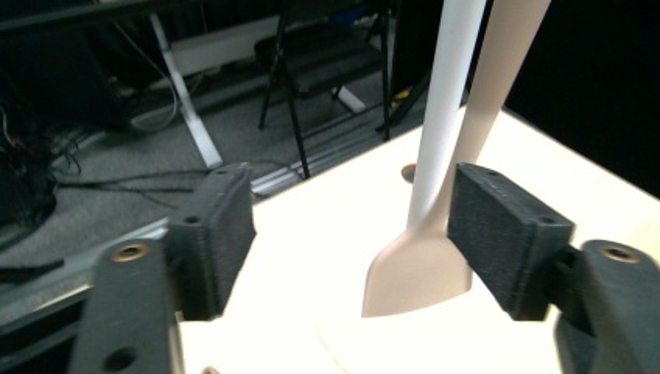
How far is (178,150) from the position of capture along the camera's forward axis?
1.573 metres

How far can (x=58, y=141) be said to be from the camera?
1.630 metres

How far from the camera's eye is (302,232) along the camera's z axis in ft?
1.543

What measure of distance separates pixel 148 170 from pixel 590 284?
1664 mm

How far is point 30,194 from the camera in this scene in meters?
1.270

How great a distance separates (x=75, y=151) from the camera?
1.588 m

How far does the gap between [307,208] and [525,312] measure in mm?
429

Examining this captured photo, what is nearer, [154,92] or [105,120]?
[105,120]

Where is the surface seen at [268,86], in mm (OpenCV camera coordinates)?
(-241, -398, 1332)

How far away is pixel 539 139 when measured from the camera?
59.2cm

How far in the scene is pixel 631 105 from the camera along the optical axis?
42.99 inches

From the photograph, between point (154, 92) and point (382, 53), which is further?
point (154, 92)

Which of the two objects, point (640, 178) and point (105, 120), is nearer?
point (640, 178)

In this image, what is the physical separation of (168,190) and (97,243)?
31.8 cm

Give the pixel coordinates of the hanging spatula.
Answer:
(416, 273)

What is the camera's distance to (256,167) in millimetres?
1476

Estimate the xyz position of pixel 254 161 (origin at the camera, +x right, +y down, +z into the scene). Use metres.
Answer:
(-0.335, -0.117, 1.507)

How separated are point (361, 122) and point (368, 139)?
13.2 cm
